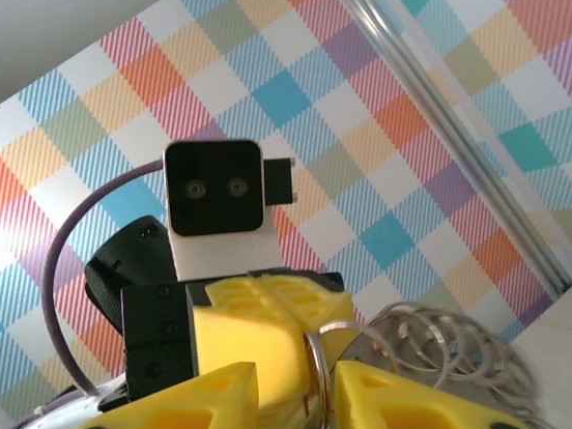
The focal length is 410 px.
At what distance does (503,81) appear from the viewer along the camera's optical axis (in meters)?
0.668

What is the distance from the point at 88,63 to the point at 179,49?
168 mm

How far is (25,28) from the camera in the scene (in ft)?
6.897

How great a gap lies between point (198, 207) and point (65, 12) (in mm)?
2536

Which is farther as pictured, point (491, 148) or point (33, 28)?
point (33, 28)

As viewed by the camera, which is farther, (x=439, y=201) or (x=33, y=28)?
(x=33, y=28)

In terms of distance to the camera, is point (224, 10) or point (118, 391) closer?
point (118, 391)

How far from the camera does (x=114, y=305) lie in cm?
24.3

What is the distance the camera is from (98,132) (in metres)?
0.753

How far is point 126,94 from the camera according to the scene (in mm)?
765

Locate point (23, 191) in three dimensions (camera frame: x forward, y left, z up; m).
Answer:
(0.729, 0.471, 0.042)

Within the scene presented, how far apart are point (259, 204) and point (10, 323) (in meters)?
0.737

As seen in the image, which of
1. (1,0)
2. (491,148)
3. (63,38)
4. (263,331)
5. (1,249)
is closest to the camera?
(263,331)

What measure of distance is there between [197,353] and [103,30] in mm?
2792

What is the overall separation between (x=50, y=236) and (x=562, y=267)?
1.003 meters

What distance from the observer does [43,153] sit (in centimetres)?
73.8

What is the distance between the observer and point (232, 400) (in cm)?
7.1

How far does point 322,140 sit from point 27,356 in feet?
2.205

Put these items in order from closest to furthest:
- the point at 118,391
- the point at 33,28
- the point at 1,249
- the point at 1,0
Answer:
the point at 118,391 → the point at 1,249 → the point at 1,0 → the point at 33,28

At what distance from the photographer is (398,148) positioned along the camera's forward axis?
32.65 inches

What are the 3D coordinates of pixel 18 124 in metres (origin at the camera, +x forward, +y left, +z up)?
(0.735, 0.482, 0.161)

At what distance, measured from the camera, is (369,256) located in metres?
0.806

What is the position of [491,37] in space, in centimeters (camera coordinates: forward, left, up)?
(63.5, -32.0, 27.5)
